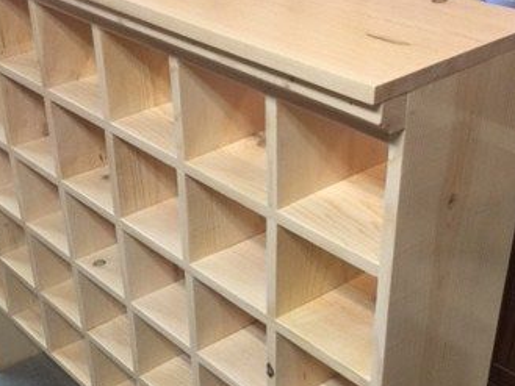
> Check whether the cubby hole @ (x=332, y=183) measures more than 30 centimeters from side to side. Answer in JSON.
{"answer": false}
